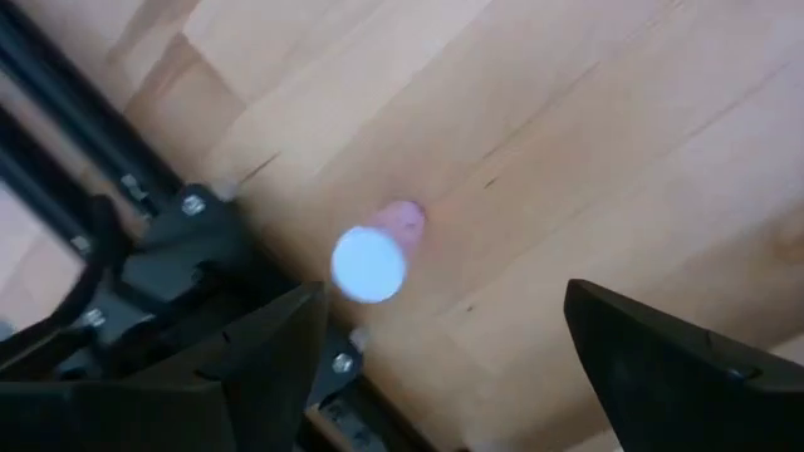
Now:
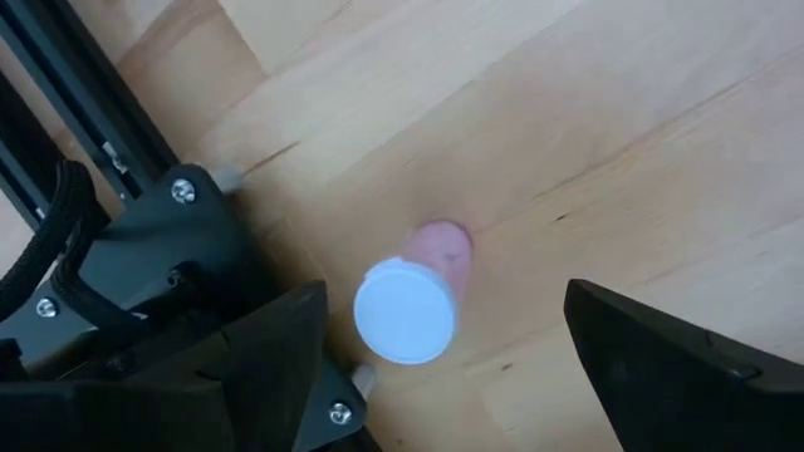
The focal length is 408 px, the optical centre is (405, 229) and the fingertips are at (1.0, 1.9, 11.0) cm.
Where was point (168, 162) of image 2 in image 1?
[176, 184]
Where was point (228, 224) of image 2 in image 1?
[232, 226]
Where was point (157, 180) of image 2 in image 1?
[171, 199]
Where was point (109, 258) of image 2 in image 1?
[143, 267]
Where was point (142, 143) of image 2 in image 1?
[155, 172]
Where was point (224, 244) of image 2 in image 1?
[231, 242]
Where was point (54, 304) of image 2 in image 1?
[103, 311]
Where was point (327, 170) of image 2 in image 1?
[305, 171]
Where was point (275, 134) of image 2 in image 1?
[260, 149]
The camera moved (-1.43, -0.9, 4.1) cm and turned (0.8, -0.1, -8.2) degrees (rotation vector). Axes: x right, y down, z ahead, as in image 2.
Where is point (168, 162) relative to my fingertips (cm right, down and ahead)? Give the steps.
In image 1: (176, 184)
Lens distortion: small
Corrected for the turn = (176, 184) rotated by (-0.8, 0.1, 8.2) degrees = (186, 158)
Disparity in x = 186 - 168 = 18 px
Pixels from centre = 186 - 405 = -219 px
Depth = (focal length * move right - pixels from centre * move ahead) / disparity = (408 * (-1.43) - (-219) * 4.1) / 18 = (-583.44 - (-897.9)) / 18 = 314.46 / 18 = 17.5 cm
Right of the camera = (x - centre x) * depth / focal length = (168 - 405) * 17.5 / 408 = -10.2 cm
Down from the camera = (y - centre y) * depth / focal length = (162 - 229) * 17.5 / 408 = -2.9 cm
From the fingertips = (right, down, depth) - fingertips = (-10.2, -2.9, 17.5) - (1.0, 1.9, 11.0) = (-11.2, -4.8, 6.5) cm
Between the fingers? no
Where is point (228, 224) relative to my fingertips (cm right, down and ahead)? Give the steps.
In image 1: (232, 226)
Lens distortion: small
Corrected for the turn = (232, 226) rotated by (-0.8, 0.1, 8.2) degrees = (235, 207)
Disparity in y = 207 - 224 = -17 px
Pixels from centre = 207 - 229 = -22 px
Depth = (focal length * move down - pixels from centre * move ahead) / disparity = (408 * (-0.9) - (-22) * 4.1) / (-17) = (-367.2 - (-90.2)) / (-17) = -277 / (-17) = 16.3 cm
Right of the camera = (x - centre x) * depth / focal length = (228 - 405) * 16.3 / 408 = -7.1 cm
Down from the camera = (y - centre y) * depth / focal length = (224 - 229) * 16.3 / 408 = -0.2 cm
From the fingertips = (right, down, depth) - fingertips = (-7.1, -0.2, 16.3) - (1.0, 1.9, 11.0) = (-8.1, -2.1, 5.3) cm
Between the fingers? no
